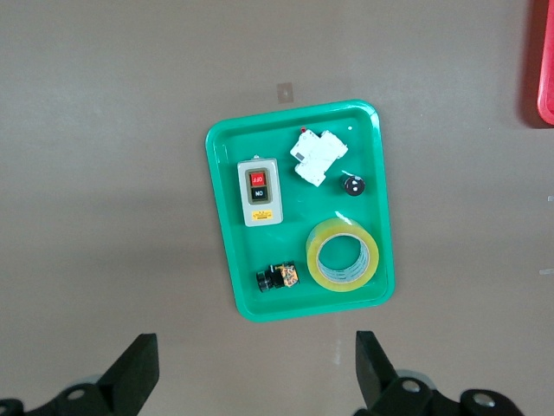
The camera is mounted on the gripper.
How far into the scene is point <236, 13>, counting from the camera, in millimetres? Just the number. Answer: 489
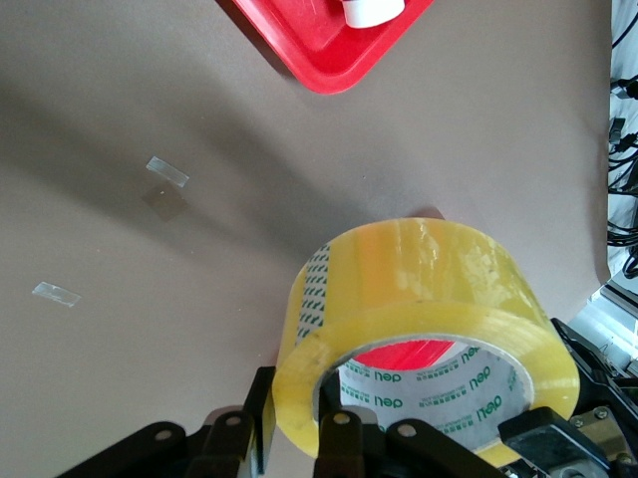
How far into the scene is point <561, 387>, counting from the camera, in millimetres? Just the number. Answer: 132
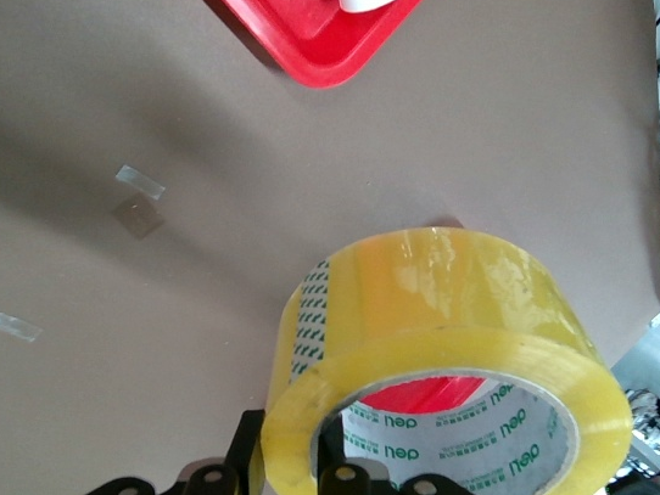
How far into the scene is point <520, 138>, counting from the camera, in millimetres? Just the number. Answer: 462
